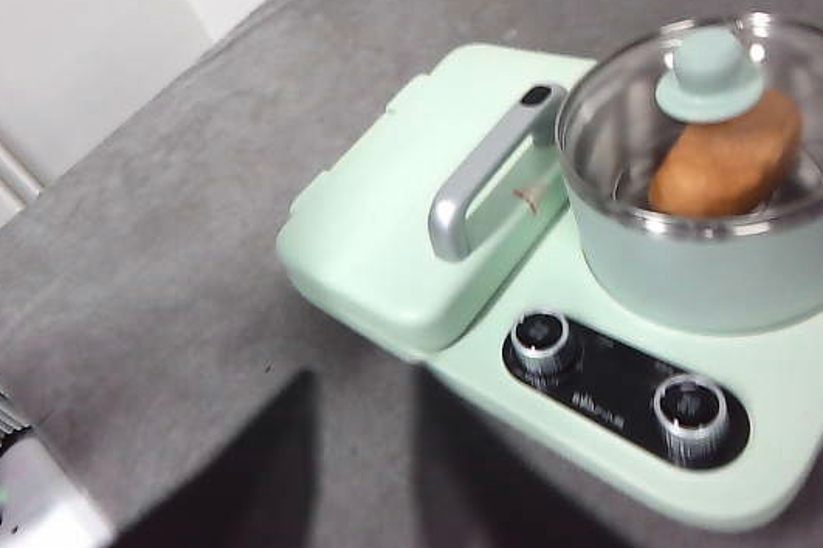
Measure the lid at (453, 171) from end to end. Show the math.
Real span ≈ 26.2 cm
Opposite edges: (338, 317), (547, 54)
Span in the image = √((547 - 338)² + (317 - 54)²) = 336 px
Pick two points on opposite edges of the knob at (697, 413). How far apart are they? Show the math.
Real span ≈ 3.2 cm
Opposite edges: (660, 426), (726, 404)
Span in the image = √((726 - 660)² + (426 - 404)²) = 70 px
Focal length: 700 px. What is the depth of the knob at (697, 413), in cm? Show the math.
Distance from the camera = focal length × real span / span in the image = 700 × 3.2 / 70 = 32.0 cm
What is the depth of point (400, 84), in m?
0.766
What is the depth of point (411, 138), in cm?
54.6
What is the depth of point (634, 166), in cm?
43.0
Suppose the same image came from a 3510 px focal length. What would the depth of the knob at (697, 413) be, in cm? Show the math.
Distance from the camera = focal length × real span / span in the image = 3510 × 3.2 / 70 = 160.5 cm
